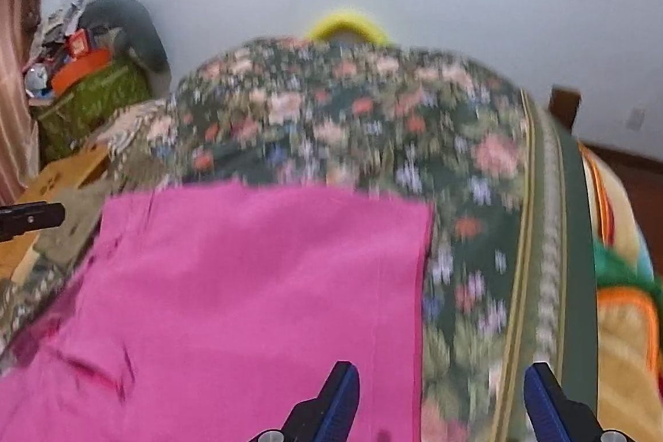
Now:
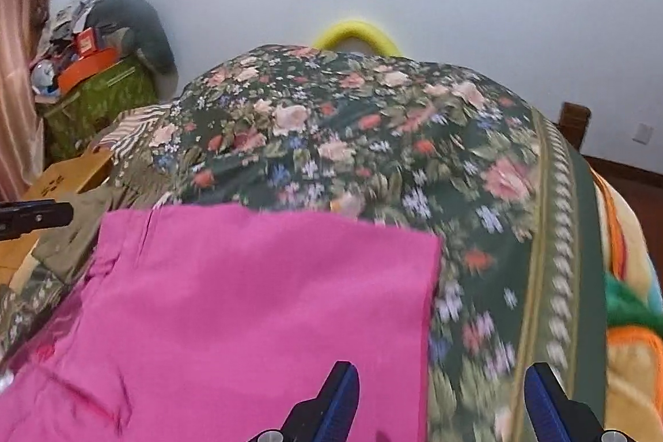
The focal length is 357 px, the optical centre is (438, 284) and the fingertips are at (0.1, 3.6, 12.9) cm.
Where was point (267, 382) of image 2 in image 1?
[266, 344]
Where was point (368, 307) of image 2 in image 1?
[364, 271]
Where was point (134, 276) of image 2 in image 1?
[136, 256]
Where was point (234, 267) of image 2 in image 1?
[233, 241]
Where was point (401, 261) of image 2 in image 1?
[395, 227]
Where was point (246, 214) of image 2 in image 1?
[245, 192]
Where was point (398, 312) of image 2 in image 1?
[392, 275]
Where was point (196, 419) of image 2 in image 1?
[198, 383]
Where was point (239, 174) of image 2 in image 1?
[237, 157]
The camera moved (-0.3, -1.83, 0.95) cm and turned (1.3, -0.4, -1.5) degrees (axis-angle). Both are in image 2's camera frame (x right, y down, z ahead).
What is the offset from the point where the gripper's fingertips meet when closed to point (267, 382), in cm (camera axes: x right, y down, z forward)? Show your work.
Same point in image 1: (266, 344)
Lens distortion: too large to triangulate
Depth ≈ 17.5 cm
Right of the camera ≈ -9.4 cm
Down from the camera ≈ 5.4 cm
Offset = (right, down, depth) - fingertips = (-9.4, 5.4, 17.5) - (0.1, 3.6, 12.9) = (-9.5, 1.8, 4.6) cm
Between the fingers? no
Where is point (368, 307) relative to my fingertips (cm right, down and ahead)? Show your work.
Same point in image 1: (364, 271)
Lens distortion: small
Corrected for the turn = (364, 271) rotated by (-1.3, 0.4, 1.5) degrees = (367, 277)
Shift in y = 277 - 307 = -30 px
Pixels from centre = 277 - 284 = -7 px
Depth = (focal length · move down - pixels from centre · move ahead) / shift = (357 · (-1.83) - (-7) · 0.95) / (-30) = (-653.31 - (-6.65)) / (-30) = -646.66 / (-30) = 21.6 cm
Right of the camera = (x - centre x) · depth / focal length = (368 - 438) · 21.6 / 357 = -4.2 cm
Down from the camera = (y - centre y) · depth / focal length = (307 - 284) · 21.6 / 357 = 1.4 cm
Offset = (right, down, depth) - fingertips = (-4.2, 1.4, 21.6) - (0.1, 3.6, 12.9) = (-4.3, -2.2, 8.7) cm
Between the fingers? no
